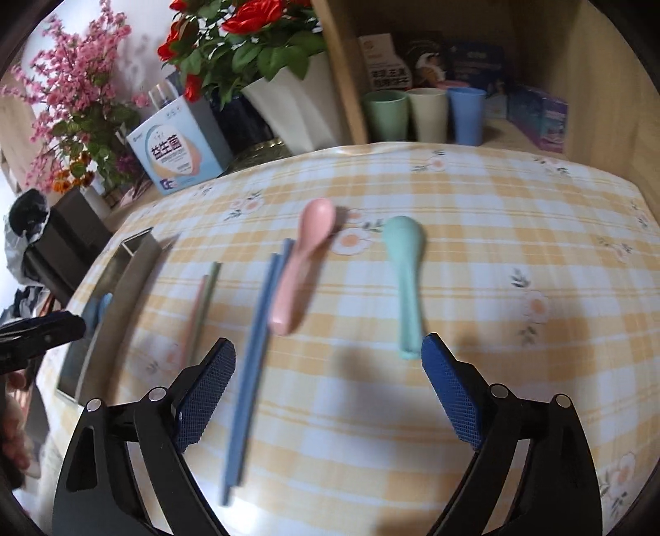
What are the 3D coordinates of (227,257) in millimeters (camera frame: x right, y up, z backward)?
(-114, 19, -281)

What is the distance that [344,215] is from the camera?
0.274 m

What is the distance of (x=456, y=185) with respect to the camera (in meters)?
0.262

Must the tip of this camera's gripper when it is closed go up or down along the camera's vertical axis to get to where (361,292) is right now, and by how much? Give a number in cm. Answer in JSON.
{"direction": "up", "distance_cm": 2.1}

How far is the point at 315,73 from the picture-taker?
29.1cm

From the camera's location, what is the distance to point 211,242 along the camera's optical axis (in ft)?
1.032

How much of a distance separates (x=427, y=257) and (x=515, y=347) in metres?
0.106

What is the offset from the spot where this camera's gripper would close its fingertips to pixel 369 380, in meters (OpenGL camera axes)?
(0.027, -0.033, -0.025)

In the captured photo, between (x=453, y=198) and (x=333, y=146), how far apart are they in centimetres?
24.0

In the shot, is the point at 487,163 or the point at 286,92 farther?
the point at 286,92

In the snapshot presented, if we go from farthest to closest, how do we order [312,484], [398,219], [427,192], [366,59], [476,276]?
[366,59]
[427,192]
[398,219]
[476,276]
[312,484]

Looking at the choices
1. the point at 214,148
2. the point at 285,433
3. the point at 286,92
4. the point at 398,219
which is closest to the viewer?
the point at 285,433

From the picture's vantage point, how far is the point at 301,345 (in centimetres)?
18.4

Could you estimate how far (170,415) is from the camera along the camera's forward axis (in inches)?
2.42

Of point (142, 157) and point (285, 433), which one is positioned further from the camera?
point (142, 157)

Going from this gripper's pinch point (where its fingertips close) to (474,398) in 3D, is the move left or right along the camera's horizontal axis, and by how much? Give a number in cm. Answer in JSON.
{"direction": "right", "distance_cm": 4.7}

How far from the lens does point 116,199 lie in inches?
38.75

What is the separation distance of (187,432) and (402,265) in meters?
0.180

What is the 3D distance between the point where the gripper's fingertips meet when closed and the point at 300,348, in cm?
6.0

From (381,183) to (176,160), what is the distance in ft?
1.818

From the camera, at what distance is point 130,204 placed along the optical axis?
0.811 meters

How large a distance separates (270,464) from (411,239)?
0.199 metres

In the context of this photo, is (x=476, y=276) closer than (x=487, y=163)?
Yes

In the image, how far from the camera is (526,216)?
20.3 centimetres

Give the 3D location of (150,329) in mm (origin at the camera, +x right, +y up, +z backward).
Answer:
(-201, -64, -239)

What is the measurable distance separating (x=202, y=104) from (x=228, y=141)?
14.0 cm

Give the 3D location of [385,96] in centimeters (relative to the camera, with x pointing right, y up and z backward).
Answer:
(9.9, 29.2, -33.8)
